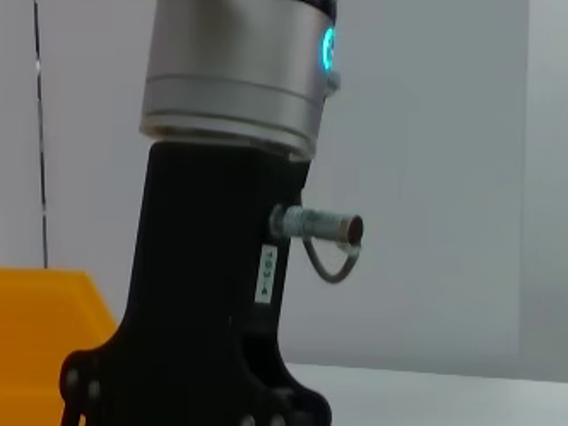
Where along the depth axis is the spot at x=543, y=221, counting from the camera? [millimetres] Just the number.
2559

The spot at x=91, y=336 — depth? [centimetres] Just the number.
50.2

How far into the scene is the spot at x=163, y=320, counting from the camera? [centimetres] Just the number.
30.1

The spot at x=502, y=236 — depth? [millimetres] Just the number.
791

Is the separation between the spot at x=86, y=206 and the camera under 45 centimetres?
nope

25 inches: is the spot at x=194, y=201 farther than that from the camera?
nope

